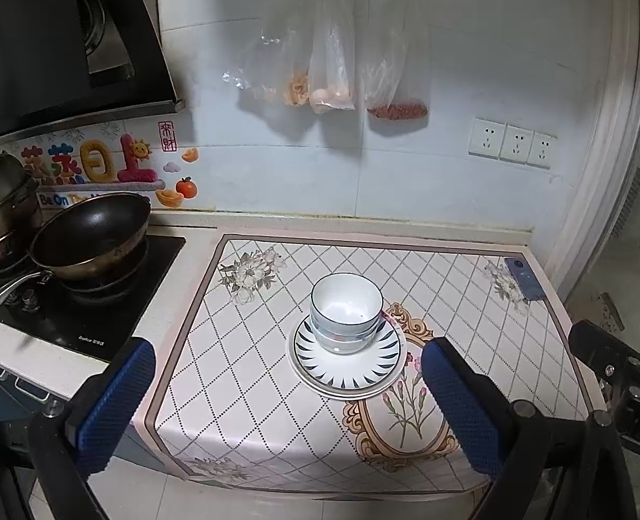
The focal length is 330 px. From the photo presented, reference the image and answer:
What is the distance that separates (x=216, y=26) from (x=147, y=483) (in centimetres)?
145.8

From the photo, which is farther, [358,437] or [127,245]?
[127,245]

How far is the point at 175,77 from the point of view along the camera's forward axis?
59.0 centimetres

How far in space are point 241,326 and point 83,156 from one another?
0.66m

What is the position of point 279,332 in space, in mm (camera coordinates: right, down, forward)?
(-74, 135, 598)

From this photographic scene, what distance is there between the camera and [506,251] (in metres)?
0.83

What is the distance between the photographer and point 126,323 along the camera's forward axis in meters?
0.56

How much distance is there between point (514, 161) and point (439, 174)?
0.21 m

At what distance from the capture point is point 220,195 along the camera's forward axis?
0.80 metres

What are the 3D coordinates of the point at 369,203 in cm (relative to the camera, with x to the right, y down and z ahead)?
(12.6, -14.0, 80.5)

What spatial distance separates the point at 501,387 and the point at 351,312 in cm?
32.9

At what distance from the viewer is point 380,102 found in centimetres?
59.3

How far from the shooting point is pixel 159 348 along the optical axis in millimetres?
537

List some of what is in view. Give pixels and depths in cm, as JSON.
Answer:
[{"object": "patterned cloth", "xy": [263, 324], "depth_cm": 61.0}, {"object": "blue phone", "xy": [523, 279], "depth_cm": 73.6}, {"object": "diamond-patterned floral cloth", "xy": [263, 393], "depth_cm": 49.4}]

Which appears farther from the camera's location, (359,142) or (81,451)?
(359,142)

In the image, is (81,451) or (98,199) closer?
(81,451)

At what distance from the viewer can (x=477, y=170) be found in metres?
0.73

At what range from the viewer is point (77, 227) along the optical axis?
0.65 metres
